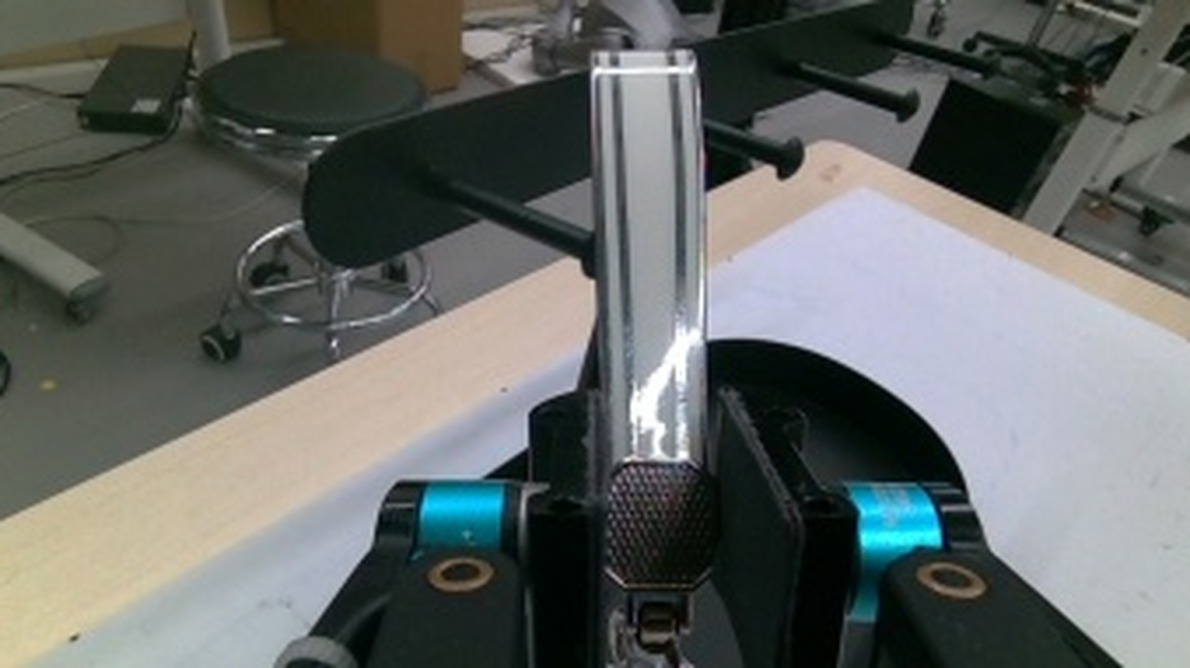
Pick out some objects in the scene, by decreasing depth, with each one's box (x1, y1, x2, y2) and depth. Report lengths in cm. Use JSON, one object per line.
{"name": "black power adapter", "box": [77, 45, 189, 133], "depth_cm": 189.2}
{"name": "black round stool", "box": [196, 45, 441, 360], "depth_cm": 99.0}

